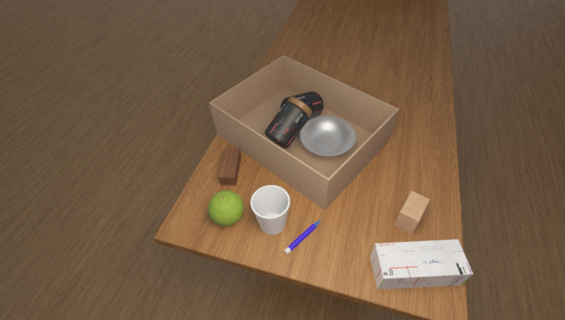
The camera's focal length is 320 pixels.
What depth would a depth sensor at the camera report for the jar at (288,122) (centimeters)? 74.7 centimetres
Not the pixel distance, the real one: how far is the marker at (301,237) from the cup at (270,207) (centimeters)? 10.1 centimetres
Estimate how far from the lens the box at (411,212) is. [centimeters] 68.1 centimetres
Distance of the marker at (301,237) from the lens (centimeters)? 70.5 centimetres
I need to know which is nearer the camera, point (190,297) or the cup at (270,207). the cup at (270,207)
